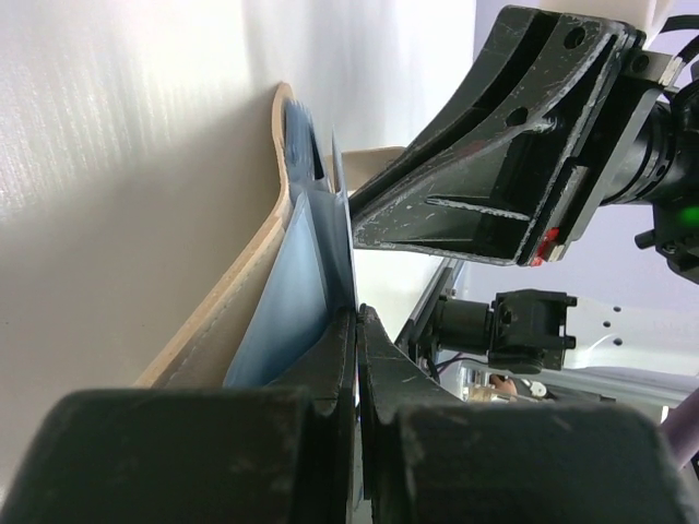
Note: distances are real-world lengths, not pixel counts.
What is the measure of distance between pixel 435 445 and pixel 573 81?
0.533 ft

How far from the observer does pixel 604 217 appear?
697mm

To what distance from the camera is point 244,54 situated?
15.3 centimetres

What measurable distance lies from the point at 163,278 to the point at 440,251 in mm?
115

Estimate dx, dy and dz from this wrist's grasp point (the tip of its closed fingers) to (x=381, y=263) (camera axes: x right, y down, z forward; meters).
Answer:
(0.020, -0.018, 0.183)

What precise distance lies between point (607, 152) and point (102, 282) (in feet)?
0.61

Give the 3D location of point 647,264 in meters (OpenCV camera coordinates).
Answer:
(0.481, 0.003, 0.696)

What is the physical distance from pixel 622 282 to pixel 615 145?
0.66 meters

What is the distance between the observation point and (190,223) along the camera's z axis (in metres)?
0.14

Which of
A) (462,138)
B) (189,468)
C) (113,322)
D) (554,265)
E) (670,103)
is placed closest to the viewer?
(189,468)

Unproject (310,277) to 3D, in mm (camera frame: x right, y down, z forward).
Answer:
(-13, 4, 123)

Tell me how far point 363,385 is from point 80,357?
0.246 ft

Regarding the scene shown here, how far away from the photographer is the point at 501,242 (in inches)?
7.68

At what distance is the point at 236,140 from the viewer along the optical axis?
15.4cm

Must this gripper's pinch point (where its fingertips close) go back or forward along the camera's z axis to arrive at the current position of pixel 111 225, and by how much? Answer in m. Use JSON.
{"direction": "back", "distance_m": 0.039}

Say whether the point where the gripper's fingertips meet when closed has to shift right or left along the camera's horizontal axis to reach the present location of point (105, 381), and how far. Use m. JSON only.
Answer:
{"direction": "left", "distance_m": 0.068}

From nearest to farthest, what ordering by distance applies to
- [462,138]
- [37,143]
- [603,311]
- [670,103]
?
[37,143], [462,138], [670,103], [603,311]

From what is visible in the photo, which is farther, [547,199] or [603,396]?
[603,396]

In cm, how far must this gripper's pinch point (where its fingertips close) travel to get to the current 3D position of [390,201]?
5.1

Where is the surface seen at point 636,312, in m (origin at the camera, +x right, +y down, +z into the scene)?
(0.281, 0.050, 0.422)

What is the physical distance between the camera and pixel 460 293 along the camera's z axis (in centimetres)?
74.9

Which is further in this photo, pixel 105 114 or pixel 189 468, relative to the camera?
pixel 105 114

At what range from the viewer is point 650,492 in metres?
0.03

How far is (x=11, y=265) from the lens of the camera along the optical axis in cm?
9.0

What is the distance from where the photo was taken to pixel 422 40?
14.63 inches

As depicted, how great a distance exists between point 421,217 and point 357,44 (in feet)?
0.42

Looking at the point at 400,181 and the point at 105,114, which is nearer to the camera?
the point at 105,114
